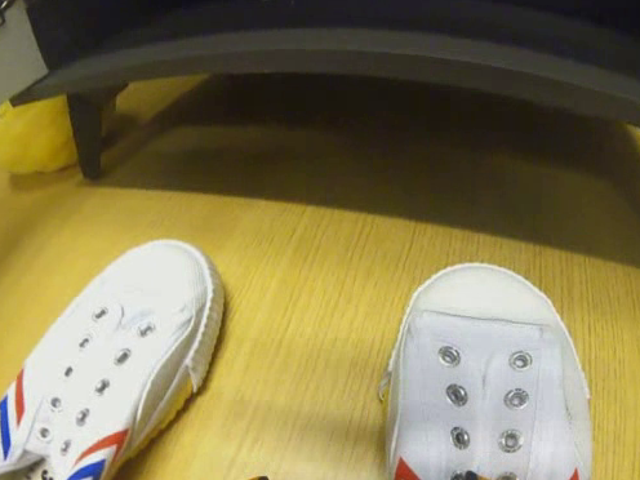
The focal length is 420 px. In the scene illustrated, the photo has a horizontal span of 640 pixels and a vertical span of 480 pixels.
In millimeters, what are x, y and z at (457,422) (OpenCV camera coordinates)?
(46, 69, 120)

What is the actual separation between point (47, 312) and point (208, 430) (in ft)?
0.486

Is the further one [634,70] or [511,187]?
[511,187]

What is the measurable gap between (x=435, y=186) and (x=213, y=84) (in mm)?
297

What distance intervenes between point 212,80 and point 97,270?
11.71 inches

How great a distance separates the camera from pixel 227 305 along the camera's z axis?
208mm

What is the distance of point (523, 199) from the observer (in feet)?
0.815

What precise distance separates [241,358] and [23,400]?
4.36 inches

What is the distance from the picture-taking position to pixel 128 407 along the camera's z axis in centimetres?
13.5

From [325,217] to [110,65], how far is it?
0.180 meters

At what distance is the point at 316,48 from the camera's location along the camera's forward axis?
6.82 inches

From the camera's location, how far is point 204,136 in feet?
1.100

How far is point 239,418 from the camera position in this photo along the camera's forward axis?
0.161 meters

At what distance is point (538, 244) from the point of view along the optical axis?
219 millimetres

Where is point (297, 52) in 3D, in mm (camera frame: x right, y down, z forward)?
(-13, -101, 175)

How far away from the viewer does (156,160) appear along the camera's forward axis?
1.046 ft

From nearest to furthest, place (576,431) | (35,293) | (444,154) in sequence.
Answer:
(576,431) → (35,293) → (444,154)

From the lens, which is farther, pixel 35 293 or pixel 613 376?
pixel 35 293

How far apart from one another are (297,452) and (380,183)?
19.2 centimetres

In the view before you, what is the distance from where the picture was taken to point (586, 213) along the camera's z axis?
23.7cm

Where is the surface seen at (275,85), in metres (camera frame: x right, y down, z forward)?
(-0.049, -0.182, 0.396)

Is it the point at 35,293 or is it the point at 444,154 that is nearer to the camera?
the point at 35,293

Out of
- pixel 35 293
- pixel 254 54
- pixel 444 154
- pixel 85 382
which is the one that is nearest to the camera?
pixel 85 382
